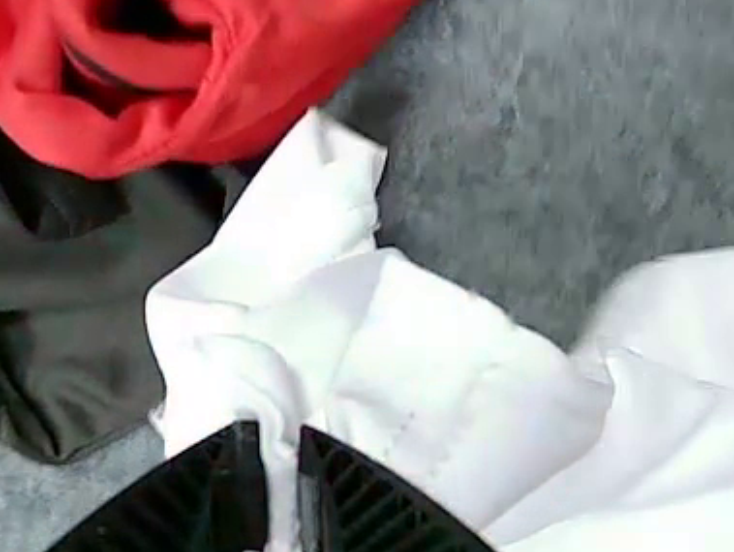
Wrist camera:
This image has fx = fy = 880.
The z-distance from the camera to the spot at <541, 41> is 26cm.
The spot at <632, 235> sits 27cm from the camera.
Seen from the camera, the spot at <560, 90> lies at a depth of 26cm.
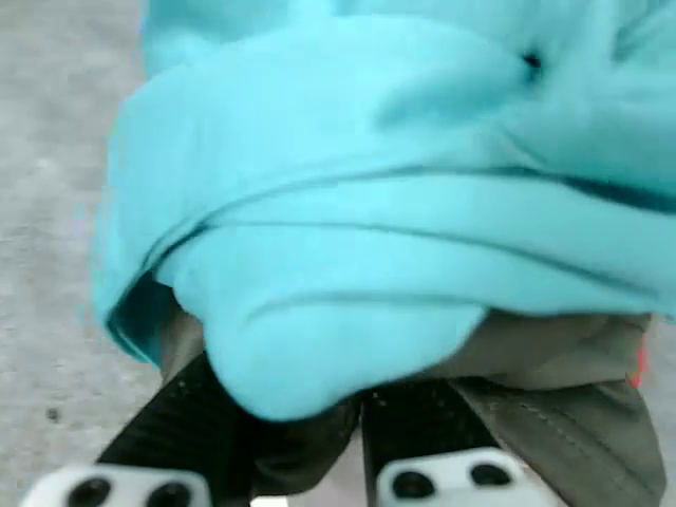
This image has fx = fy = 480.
The z-distance from the camera to the spot at <223, 433> is 9cm.
The spot at <439, 443> sits 9cm from the camera.
Seen from the camera, the spot at <185, 380> lies at a depth of 10cm.
